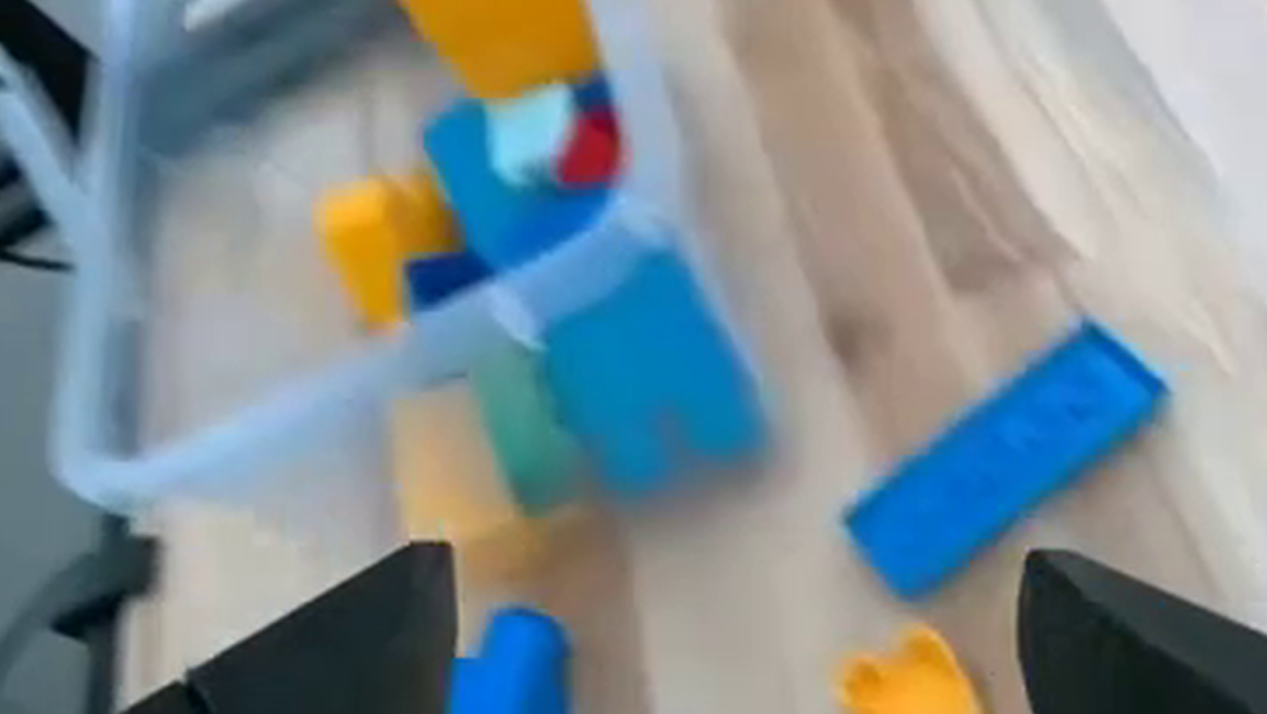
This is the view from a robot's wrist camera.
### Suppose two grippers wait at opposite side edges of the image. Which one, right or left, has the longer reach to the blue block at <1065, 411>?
left

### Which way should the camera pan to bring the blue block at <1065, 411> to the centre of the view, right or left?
right

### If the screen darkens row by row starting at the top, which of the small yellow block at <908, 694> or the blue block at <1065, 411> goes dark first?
the blue block

